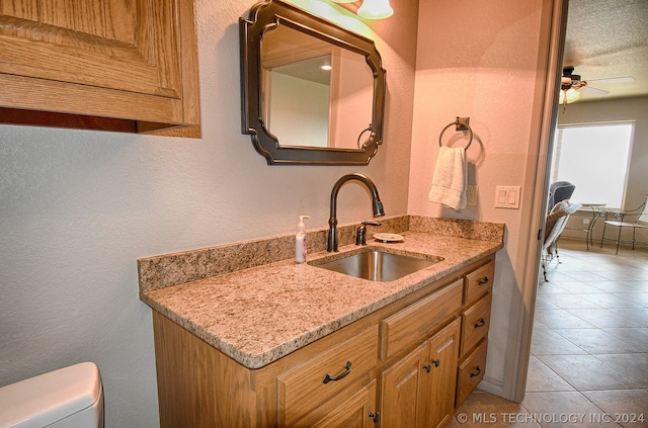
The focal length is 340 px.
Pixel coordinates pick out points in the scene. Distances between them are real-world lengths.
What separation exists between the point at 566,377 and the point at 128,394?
2.41m

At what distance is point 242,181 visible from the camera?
125 cm

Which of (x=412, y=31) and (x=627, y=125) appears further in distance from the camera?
(x=627, y=125)

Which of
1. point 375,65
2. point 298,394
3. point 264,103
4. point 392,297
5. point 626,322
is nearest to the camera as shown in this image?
point 298,394

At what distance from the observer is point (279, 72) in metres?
1.32

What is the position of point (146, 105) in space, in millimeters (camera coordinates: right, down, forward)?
(-345, -210, 663)

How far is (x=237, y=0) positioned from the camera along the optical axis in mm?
1170

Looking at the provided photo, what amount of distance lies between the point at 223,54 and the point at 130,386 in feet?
3.58

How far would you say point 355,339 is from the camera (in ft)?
3.12

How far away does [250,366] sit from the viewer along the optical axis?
0.69m

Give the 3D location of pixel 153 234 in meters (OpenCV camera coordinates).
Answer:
(-0.52, 0.06, 1.04)

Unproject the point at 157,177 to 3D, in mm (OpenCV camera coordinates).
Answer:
(-502, -110, 1029)

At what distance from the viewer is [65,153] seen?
0.87 metres

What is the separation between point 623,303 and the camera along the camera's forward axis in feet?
11.0

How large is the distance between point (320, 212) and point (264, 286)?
561mm

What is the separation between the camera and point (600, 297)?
3486 millimetres

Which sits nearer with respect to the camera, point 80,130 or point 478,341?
point 80,130

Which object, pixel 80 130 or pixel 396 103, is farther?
pixel 396 103

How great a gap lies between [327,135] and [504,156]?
3.20ft

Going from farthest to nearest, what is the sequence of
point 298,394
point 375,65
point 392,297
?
point 375,65 → point 392,297 → point 298,394

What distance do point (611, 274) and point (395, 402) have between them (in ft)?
15.0

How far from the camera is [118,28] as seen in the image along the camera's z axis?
0.61m

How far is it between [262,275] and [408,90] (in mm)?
1451
